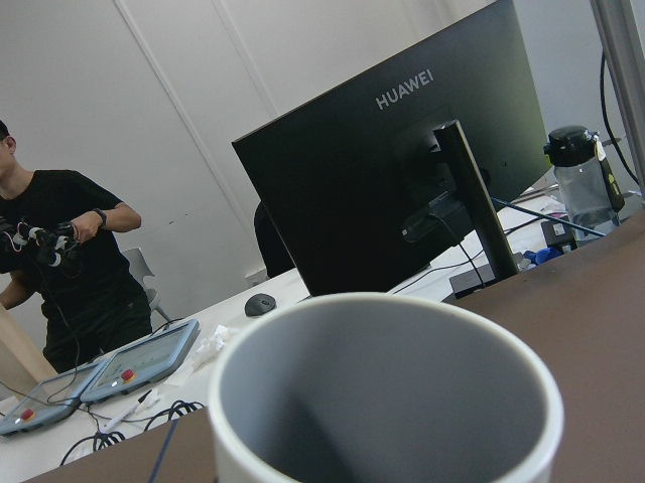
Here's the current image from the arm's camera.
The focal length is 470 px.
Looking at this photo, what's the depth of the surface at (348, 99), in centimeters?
65.7cm.
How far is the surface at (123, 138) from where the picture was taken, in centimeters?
246.1cm.
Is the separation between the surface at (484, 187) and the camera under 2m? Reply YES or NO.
YES.
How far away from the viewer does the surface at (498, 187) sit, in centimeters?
80.8cm.
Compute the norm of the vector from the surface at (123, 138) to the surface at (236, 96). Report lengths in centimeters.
63.7cm.
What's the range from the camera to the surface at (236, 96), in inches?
96.9in.
